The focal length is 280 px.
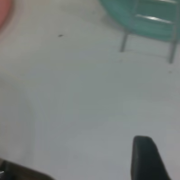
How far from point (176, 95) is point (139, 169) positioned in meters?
0.372

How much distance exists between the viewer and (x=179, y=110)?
0.440m

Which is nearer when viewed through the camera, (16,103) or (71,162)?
(71,162)

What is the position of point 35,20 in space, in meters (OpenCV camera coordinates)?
(-0.106, -0.137, 0.535)

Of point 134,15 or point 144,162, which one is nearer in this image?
point 144,162

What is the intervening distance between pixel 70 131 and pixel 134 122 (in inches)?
4.09

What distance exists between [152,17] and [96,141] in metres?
0.227

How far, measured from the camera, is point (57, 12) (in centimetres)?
53.6

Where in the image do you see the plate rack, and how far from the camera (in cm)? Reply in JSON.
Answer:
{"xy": [154, 19], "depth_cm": 47.4}

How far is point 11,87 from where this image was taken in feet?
1.584

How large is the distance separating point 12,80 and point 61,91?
9.3 centimetres

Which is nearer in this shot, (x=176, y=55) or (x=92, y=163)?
(x=92, y=163)

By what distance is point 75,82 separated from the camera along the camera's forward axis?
1.559 feet

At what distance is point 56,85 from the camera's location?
1.563 feet

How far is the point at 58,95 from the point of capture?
469 millimetres

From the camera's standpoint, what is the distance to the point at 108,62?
0.485m

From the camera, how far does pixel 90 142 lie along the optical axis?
0.433 meters

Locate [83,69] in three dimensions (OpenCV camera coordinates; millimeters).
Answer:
(-12, -36, 484)
